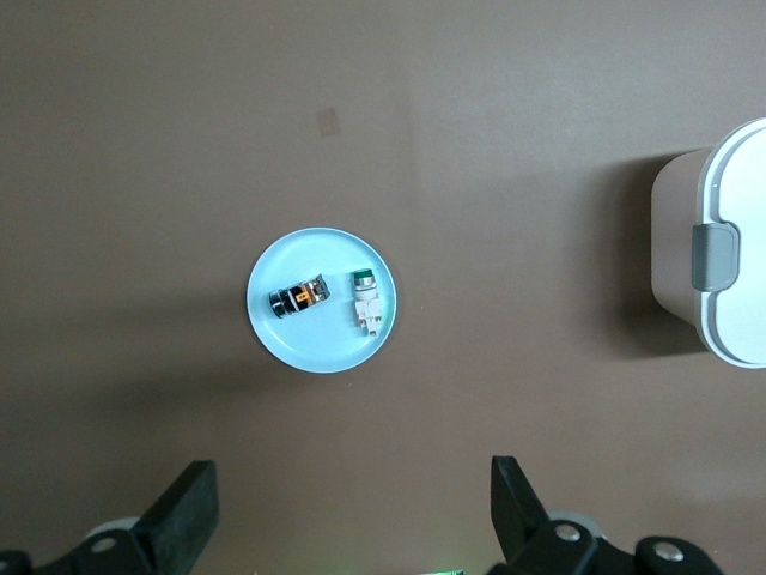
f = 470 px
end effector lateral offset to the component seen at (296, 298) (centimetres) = left 9.9
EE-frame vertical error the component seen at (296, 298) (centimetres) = up 2.1
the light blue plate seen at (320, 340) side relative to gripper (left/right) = left
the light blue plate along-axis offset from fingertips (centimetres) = 43.3
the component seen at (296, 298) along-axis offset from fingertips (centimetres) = 39.4
